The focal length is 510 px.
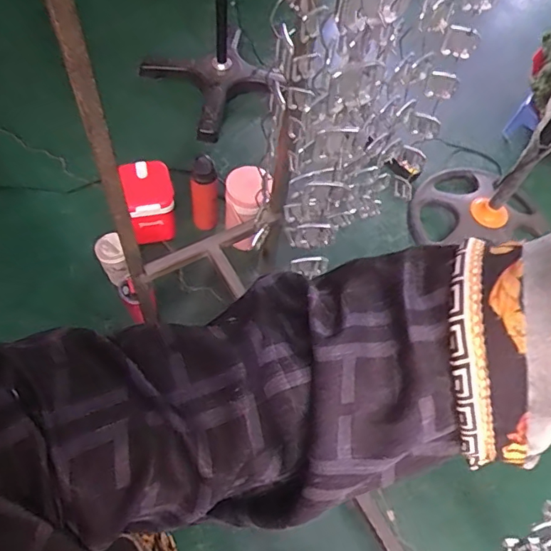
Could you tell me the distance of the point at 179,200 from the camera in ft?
5.468

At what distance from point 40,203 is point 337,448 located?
171.2 cm

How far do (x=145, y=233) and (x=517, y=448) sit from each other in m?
1.466

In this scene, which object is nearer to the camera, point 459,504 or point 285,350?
point 285,350

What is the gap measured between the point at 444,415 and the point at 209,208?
148.0 centimetres

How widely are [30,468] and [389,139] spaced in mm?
499

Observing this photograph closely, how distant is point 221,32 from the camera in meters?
2.306

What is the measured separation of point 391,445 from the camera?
196mm

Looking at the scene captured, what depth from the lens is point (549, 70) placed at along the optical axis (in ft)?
6.226

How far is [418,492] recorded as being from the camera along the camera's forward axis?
1.358 meters

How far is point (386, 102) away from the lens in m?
0.503

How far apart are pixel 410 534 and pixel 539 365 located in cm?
135.2

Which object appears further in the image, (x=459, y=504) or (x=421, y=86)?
(x=459, y=504)

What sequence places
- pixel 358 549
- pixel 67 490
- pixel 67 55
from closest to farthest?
pixel 67 490, pixel 67 55, pixel 358 549

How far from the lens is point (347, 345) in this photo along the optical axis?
0.204 m

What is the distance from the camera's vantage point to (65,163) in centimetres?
183.2

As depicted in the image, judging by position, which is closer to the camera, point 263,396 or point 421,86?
point 263,396

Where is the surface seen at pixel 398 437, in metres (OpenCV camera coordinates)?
(0.047, 0.062, 0.194)

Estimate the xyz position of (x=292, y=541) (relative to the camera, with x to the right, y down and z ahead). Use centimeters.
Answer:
(4.2, 66.1, 125.9)

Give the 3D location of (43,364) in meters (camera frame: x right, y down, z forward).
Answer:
(-0.094, 0.036, 0.206)

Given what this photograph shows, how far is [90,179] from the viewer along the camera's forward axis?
1689mm

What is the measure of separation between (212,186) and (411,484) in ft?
3.342

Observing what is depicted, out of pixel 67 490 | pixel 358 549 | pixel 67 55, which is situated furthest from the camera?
pixel 358 549
